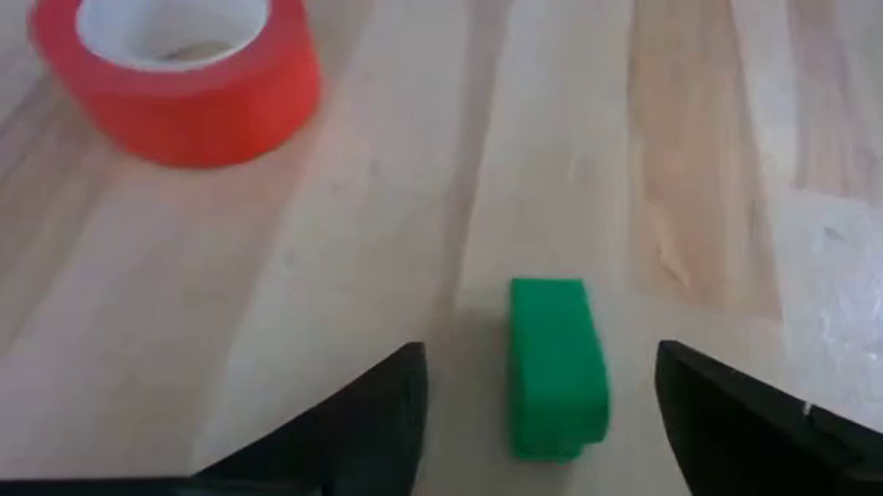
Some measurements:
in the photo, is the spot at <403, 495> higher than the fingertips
Nope.

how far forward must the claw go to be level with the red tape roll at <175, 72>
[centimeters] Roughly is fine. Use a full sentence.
In the gripper's forward direction, the gap from the tips to the red tape roll at <175, 72> measures 3 cm.

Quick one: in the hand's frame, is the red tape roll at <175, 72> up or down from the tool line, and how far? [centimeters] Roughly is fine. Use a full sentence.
The up/down offset of the red tape roll at <175, 72> from the tool axis, in the gripper frame, is 6 cm up.

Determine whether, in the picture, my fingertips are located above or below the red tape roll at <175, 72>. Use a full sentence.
The fingertips appear below the red tape roll at <175, 72> in the picture.

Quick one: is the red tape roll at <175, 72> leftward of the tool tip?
yep

